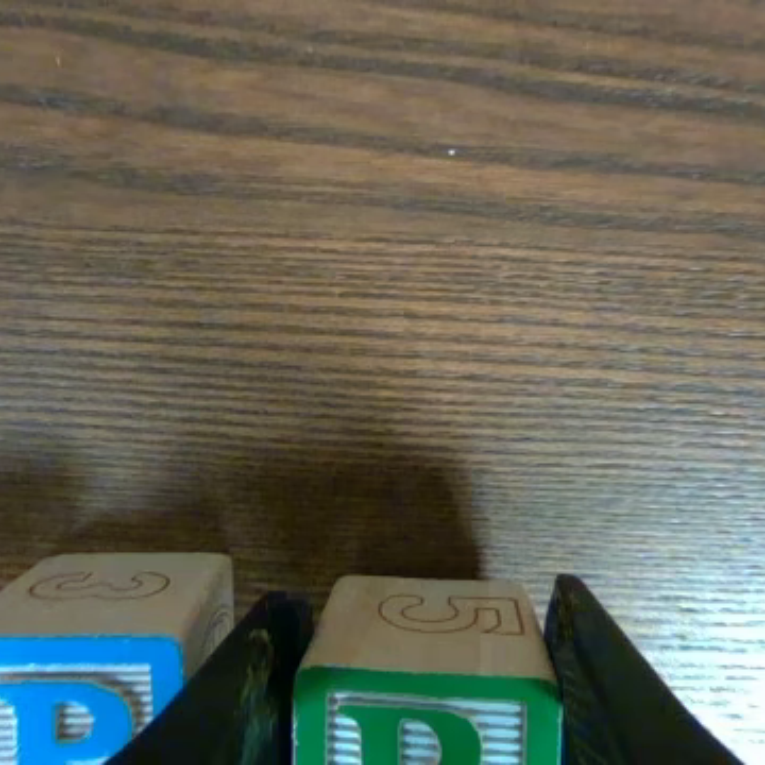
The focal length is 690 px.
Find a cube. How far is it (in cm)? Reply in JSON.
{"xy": [426, 681], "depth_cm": 8.1}
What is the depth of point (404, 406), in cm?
11.2
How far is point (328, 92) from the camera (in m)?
0.11
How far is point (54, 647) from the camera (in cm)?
8.2
